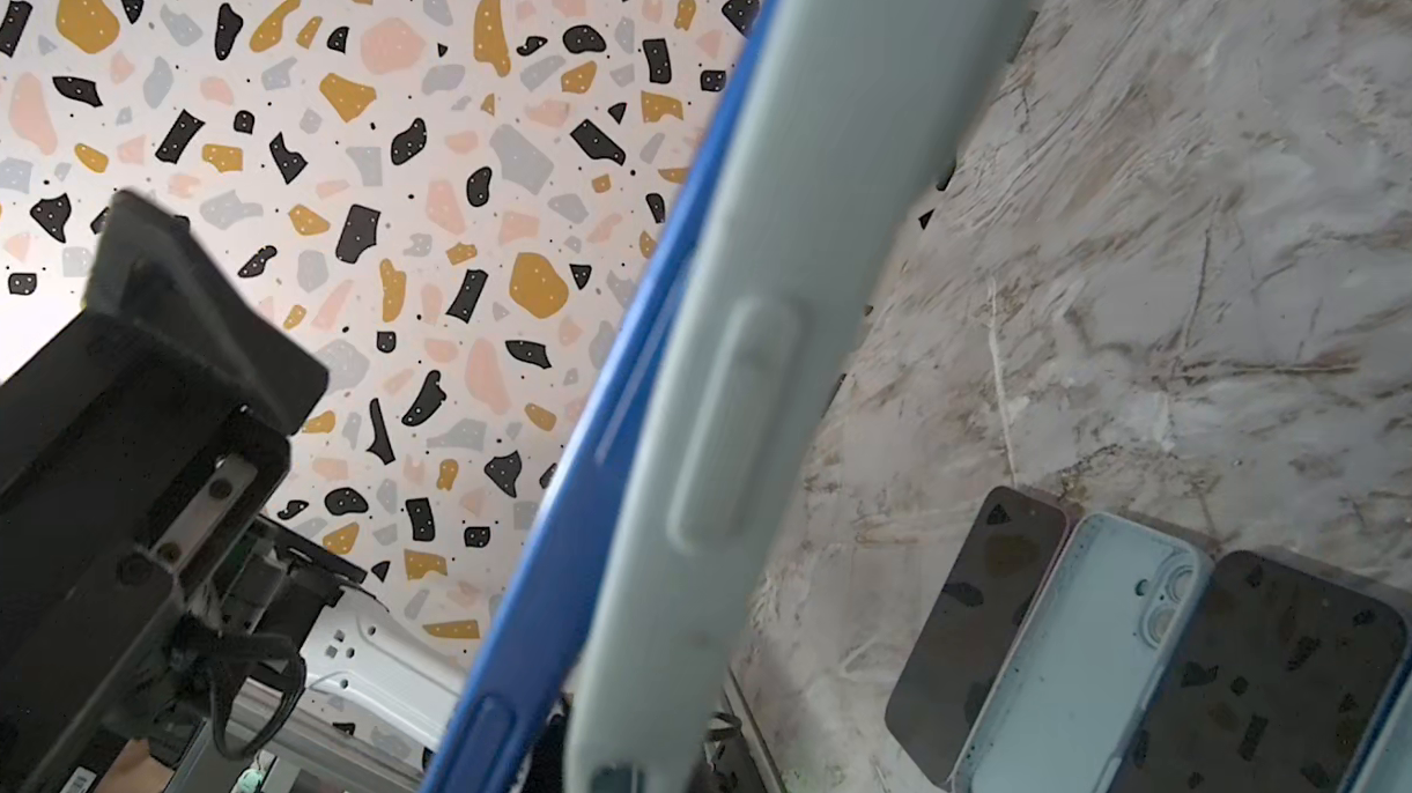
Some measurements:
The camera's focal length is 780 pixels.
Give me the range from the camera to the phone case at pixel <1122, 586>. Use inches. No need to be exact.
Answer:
14 inches
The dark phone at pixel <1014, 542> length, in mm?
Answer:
146 millimetres
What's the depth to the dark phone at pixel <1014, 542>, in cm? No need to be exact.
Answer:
42 centimetres
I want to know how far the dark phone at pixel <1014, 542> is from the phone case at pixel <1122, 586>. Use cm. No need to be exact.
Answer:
7 centimetres
